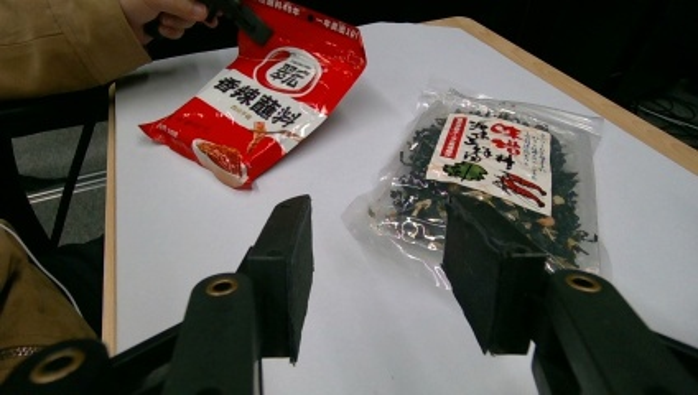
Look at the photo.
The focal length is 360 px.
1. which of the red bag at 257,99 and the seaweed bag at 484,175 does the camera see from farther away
the red bag
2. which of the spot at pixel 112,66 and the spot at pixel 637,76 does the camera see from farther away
the spot at pixel 637,76
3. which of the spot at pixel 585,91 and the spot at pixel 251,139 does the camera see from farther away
the spot at pixel 585,91
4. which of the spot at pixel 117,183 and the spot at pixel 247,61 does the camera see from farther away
the spot at pixel 247,61
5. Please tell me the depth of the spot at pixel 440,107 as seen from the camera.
38.5 cm
